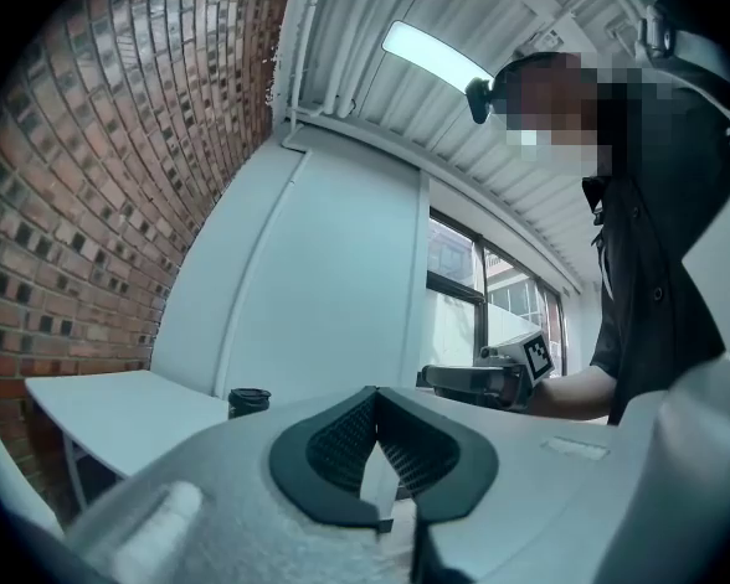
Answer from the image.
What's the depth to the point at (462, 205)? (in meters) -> Approx. 1.724 m
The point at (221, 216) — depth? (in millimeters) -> Approx. 888 mm
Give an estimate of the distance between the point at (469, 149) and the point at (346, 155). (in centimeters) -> Approx. 115.9 cm
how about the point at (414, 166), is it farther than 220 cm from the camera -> No
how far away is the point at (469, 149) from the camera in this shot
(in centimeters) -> Approx. 137.8 cm
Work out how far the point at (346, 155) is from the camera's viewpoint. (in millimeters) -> Approx. 1306 mm
